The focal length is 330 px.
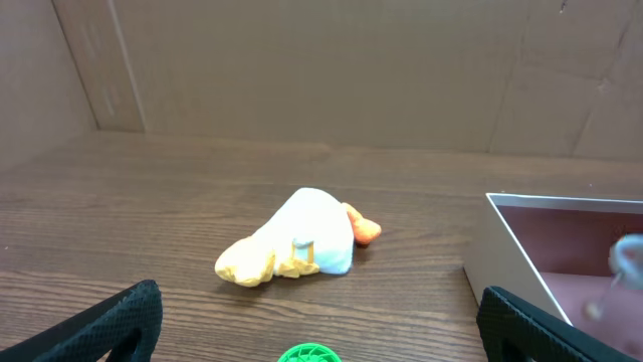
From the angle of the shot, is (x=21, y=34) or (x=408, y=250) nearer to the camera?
(x=408, y=250)

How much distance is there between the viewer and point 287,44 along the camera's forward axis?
53.7cm

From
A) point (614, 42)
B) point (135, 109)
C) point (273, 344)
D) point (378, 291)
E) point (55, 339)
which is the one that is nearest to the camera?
point (55, 339)

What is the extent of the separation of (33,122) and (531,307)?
71.9 centimetres

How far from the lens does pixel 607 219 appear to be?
0.979 ft

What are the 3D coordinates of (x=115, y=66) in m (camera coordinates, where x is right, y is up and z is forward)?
(-0.380, 0.211, 0.591)

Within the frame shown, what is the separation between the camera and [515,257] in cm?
23.8

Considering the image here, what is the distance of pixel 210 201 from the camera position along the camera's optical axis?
17.50 inches

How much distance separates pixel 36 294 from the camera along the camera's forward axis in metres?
0.303

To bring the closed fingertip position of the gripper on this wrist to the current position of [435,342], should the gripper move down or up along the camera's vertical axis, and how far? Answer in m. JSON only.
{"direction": "down", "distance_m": 0.099}

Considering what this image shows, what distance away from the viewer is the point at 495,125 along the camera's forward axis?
56.6cm

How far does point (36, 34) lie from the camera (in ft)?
1.735

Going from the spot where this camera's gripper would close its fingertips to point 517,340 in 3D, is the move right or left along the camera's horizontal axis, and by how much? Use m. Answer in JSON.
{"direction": "right", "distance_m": 0.047}

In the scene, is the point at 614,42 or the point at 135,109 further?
the point at 135,109

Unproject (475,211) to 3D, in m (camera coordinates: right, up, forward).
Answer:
(0.203, -0.039, 0.432)

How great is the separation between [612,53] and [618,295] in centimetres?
38.9

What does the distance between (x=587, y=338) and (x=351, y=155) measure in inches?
20.40

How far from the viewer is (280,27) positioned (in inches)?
20.66

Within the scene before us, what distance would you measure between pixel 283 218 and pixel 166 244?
0.153 meters

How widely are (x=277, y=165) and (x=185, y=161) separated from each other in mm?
157

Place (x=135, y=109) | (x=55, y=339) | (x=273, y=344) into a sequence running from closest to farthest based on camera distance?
(x=55, y=339) → (x=273, y=344) → (x=135, y=109)

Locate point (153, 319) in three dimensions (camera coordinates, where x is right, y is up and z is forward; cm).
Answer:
(-4.8, -3.8, 9.1)

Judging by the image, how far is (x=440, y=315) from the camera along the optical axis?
0.956ft

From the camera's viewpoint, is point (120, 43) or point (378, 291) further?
point (120, 43)

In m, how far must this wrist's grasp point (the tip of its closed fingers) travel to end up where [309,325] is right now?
0.205

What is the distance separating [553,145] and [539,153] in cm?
2.5

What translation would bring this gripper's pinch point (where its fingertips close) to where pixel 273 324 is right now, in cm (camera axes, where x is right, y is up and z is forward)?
(-4.1, -8.9, 18.5)
